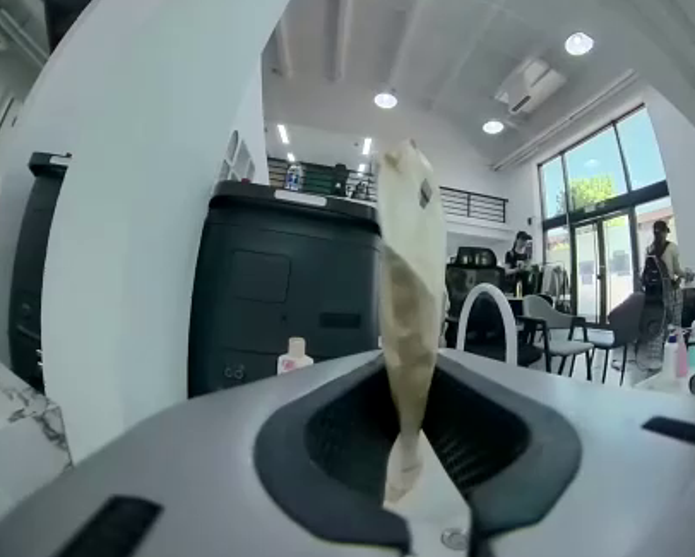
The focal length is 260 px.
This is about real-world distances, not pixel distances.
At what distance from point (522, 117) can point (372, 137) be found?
364.5 cm

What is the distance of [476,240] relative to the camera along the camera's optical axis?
5.822 metres

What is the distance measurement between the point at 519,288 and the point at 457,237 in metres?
3.560

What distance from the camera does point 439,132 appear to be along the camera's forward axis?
5.397 meters

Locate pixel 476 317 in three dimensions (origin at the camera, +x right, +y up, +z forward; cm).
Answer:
(91.1, -31.2, 172.3)

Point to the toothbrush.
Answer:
(409, 276)

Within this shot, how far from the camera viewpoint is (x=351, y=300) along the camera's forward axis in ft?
2.348

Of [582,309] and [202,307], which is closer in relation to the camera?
[202,307]

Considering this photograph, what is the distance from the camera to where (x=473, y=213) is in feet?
19.047

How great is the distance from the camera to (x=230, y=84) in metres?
0.516

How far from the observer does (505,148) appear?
5.046 metres

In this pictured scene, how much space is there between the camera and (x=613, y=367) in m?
1.851

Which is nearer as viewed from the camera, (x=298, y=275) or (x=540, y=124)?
(x=298, y=275)

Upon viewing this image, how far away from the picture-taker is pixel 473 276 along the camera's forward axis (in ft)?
5.761

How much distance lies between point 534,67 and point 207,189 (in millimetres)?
5371

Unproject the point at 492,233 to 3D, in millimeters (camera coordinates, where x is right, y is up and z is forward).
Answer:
(3559, 1026, 5664)

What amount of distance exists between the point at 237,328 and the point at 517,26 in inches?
222.07

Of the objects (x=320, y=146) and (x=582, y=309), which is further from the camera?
(x=320, y=146)
